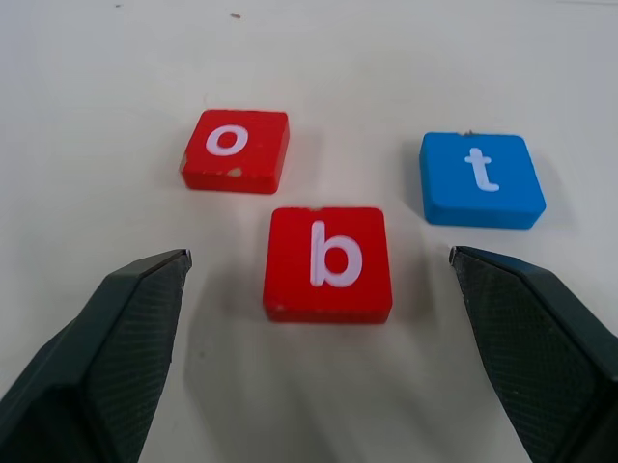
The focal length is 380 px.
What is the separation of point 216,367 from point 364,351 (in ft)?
0.125

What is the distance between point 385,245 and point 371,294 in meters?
0.015

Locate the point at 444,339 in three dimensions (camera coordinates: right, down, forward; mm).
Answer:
(37, 28, 98)

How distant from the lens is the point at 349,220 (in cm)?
10.8

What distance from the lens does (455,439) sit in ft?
0.277

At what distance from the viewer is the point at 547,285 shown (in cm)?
7.1

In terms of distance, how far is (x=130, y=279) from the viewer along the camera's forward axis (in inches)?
2.88

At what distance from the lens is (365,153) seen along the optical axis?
13.4 centimetres

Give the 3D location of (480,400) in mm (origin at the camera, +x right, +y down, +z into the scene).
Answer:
(41, 39, 88)

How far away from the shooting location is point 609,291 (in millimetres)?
100

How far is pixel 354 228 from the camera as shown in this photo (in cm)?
10.6

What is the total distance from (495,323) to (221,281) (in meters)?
0.072

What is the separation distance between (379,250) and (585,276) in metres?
0.058

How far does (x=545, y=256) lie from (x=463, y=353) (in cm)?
4.0

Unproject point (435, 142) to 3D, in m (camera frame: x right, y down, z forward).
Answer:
(0.043, -0.029, 0.122)

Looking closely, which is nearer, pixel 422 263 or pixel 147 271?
pixel 147 271

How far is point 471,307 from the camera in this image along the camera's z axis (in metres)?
0.096

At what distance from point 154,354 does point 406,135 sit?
10.9 cm

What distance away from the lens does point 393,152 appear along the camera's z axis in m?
0.133

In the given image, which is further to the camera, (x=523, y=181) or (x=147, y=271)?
(x=523, y=181)

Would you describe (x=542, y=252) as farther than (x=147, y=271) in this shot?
Yes
